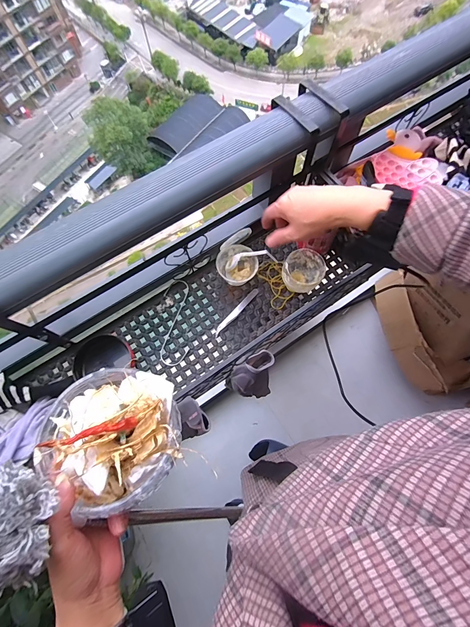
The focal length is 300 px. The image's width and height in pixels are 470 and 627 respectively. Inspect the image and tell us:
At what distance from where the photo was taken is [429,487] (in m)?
0.18

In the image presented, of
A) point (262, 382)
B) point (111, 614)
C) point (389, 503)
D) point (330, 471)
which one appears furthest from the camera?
point (262, 382)

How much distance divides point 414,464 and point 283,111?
18.49 inches

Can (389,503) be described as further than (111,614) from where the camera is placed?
No

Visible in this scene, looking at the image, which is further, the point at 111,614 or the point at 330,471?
the point at 111,614

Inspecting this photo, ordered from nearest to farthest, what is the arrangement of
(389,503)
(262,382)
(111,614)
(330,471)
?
(389,503) < (330,471) < (111,614) < (262,382)

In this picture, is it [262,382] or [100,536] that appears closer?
[100,536]

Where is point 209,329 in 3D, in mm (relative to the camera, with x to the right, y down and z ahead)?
(-45, 28, 527)

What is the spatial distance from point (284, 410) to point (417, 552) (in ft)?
4.11

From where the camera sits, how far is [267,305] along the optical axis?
0.54 meters

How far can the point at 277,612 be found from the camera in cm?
20.2

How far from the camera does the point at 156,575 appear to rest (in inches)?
45.26

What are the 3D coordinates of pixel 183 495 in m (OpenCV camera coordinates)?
(-0.211, 0.741, 1.213)

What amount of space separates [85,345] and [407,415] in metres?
1.55

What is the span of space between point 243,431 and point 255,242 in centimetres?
102.3

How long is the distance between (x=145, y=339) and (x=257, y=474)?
0.29 metres

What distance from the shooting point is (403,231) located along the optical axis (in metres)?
0.32

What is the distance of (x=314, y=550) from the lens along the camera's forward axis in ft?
0.60

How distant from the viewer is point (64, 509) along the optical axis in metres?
0.27

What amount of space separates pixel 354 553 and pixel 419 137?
68.8 cm

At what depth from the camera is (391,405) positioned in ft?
4.95

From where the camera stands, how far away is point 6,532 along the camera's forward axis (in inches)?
8.89

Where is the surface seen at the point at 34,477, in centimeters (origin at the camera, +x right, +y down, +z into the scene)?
(-17.0, 13.9, 25.3)
